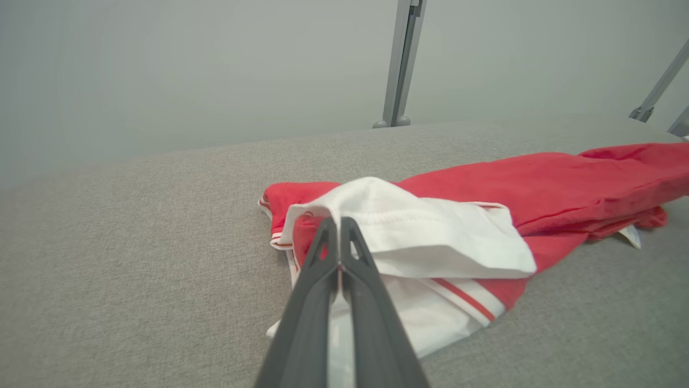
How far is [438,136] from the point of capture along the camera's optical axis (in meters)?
0.371

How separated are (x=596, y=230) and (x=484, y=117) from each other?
2.257 feet

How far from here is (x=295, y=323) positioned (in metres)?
0.061

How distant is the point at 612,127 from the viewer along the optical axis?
16.96 inches

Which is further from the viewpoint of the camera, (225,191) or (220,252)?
(225,191)

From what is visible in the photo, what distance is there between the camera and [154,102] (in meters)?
0.527

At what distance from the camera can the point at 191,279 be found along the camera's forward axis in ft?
0.609

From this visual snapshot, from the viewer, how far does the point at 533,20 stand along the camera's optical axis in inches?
24.39

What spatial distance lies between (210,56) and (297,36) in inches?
6.92

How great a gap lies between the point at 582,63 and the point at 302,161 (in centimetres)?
93.5

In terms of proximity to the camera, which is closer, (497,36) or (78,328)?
(78,328)

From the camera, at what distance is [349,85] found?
2.027 feet

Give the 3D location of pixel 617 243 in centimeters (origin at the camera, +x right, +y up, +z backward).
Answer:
(23.5, -3.1, -21.8)

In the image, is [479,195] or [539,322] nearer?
[539,322]

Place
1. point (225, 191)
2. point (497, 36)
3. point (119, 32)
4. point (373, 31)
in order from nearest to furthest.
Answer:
point (225, 191), point (119, 32), point (373, 31), point (497, 36)

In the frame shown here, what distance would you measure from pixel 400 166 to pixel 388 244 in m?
0.194

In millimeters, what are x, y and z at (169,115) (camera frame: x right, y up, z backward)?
(-372, 197, -550)

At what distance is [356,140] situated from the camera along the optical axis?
1.177ft

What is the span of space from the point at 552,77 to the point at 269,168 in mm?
888

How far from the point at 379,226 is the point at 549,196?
15.3 centimetres

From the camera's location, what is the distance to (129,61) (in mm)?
469

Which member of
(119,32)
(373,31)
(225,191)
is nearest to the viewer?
(225,191)

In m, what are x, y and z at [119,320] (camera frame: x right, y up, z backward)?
(-0.145, -0.072, -0.164)
